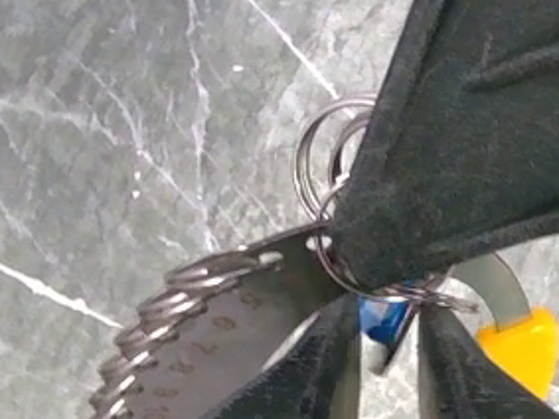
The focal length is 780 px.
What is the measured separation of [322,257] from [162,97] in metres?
0.357

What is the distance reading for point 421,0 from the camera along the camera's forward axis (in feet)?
0.309

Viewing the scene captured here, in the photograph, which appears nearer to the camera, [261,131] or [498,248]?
[498,248]

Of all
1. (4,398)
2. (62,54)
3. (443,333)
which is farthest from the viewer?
(62,54)

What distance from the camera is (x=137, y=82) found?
46.6 centimetres

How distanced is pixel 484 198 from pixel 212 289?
0.048 metres

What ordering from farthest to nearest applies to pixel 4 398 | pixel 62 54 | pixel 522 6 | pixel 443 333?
pixel 62 54
pixel 4 398
pixel 443 333
pixel 522 6

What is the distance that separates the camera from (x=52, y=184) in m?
0.458

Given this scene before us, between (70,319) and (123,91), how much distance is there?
5.20 inches

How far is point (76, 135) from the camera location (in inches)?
18.18

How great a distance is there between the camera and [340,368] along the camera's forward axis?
11.0cm

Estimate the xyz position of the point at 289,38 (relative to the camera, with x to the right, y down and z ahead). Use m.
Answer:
(0.007, -0.102, 0.468)

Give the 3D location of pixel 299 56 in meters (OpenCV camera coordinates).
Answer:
(0.013, -0.092, 0.467)

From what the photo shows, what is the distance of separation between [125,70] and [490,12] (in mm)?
396

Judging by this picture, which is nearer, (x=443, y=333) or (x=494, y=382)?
(x=494, y=382)

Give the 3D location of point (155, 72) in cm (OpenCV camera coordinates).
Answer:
(-7.1, -8.0, 46.7)

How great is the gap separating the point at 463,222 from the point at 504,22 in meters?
0.029

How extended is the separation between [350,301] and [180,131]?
34.2 cm

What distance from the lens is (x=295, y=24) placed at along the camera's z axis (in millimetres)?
470

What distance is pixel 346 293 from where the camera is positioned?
0.127 m

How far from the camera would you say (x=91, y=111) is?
1.522ft

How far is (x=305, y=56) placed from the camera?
18.37 inches

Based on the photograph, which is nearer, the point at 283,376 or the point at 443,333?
the point at 283,376
